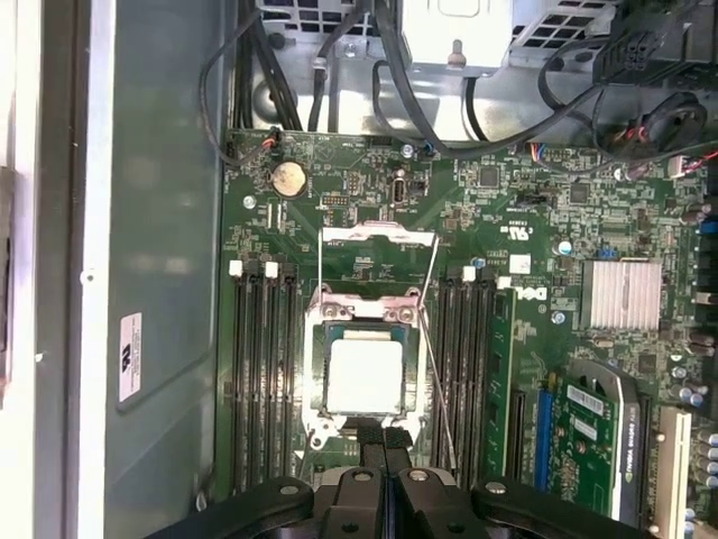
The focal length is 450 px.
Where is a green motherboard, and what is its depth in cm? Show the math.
Position in the image: (514, 229)
Edge pixels: (219, 313), (687, 334)
Apparent span = √((687 - 219)² + (334 - 313)²) = 468 px
True span ≈ 30.0 cm
Depth = focal length · true span / apparent span = 450 · 30.0 / 468 = 28.8 cm
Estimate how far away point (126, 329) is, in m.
0.16
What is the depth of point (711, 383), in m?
0.28
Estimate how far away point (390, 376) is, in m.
0.27
